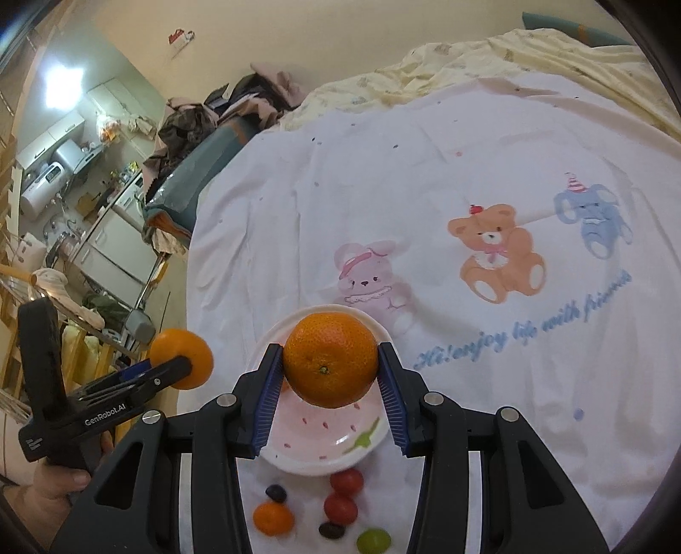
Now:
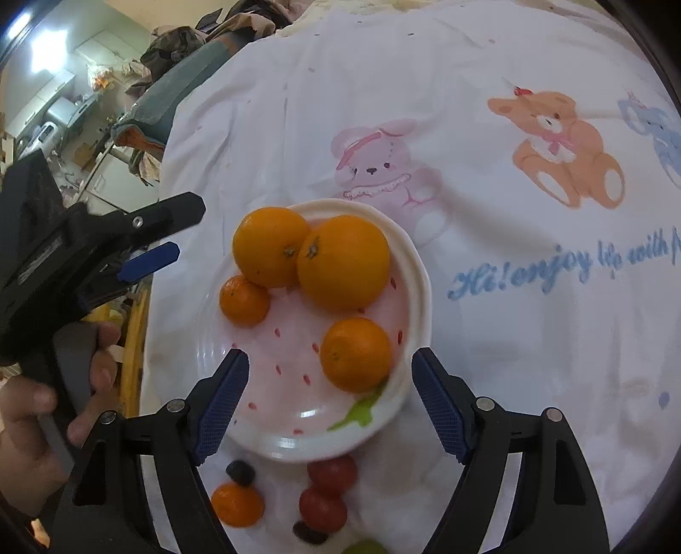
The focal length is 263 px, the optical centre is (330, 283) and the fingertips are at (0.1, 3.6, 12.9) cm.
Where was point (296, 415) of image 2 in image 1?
[320, 447]
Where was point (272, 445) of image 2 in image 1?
[302, 467]
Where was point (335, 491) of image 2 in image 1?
[349, 495]
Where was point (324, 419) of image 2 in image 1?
[339, 447]
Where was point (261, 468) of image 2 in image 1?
[291, 490]
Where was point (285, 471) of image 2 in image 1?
[310, 488]
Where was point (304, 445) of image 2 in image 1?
[327, 464]
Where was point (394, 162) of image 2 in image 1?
[380, 276]
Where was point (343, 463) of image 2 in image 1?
[354, 474]
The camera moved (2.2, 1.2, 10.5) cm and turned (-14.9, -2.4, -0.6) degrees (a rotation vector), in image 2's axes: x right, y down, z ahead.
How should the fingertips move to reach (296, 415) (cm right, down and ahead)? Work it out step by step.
Same point in image 1: (320, 447)
Lens distortion: too large to triangulate
Depth: about 17.1 cm
Right of the camera: about -2.4 cm
Down from the camera: about 9.4 cm
From the fingertips = (right, down, depth) - fingertips = (-2.4, 9.4, 17.1) - (0.1, 3.6, 12.9) = (-2.5, 5.8, 4.2) cm
Between the fingers? no
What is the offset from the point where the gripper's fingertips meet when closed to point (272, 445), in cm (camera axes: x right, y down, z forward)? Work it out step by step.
Same point in image 1: (302, 467)
Lens distortion: too large to triangulate
Depth: about 14.7 cm
Right of the camera: about -3.9 cm
Down from the camera: about 10.7 cm
From the fingertips = (right, down, depth) - fingertips = (-3.9, 10.7, 14.7) - (0.1, 3.6, 12.9) = (-4.0, 7.1, 1.8) cm
Between the fingers? no
